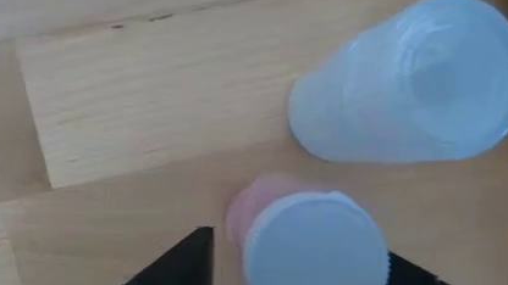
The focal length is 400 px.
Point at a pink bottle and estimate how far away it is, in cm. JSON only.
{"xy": [314, 258], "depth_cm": 6.9}
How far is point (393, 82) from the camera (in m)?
0.074
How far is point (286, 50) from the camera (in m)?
0.131
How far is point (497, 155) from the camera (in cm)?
14.2
